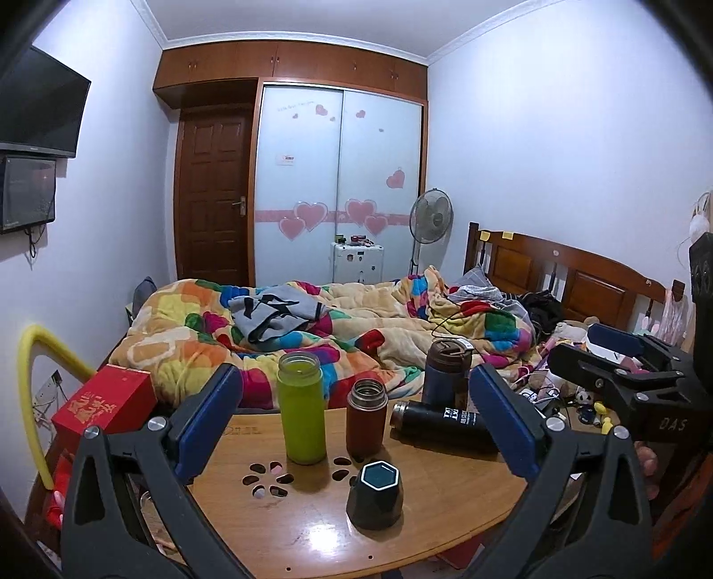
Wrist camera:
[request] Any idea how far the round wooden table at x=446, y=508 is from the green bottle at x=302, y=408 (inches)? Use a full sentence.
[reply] Between the round wooden table at x=446, y=508 and the green bottle at x=302, y=408, the distance is 10 inches.
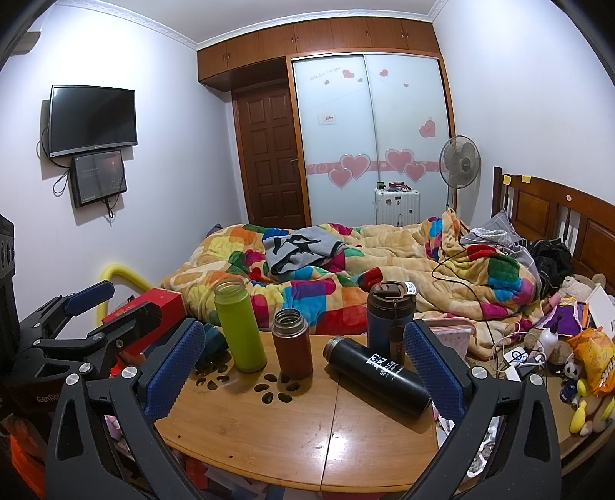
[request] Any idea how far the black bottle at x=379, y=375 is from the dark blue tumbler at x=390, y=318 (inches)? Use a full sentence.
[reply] Between the black bottle at x=379, y=375 and the dark blue tumbler at x=390, y=318, the distance is 4 inches.
